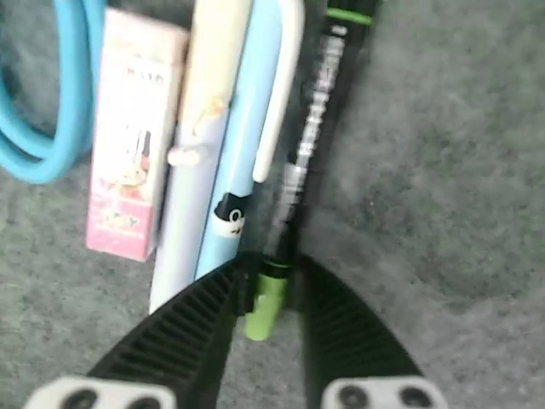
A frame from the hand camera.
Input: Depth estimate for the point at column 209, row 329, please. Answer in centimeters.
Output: About 9.3 cm.
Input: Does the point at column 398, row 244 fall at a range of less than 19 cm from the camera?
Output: Yes.
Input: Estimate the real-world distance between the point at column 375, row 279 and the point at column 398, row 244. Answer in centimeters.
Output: About 1.4 cm.
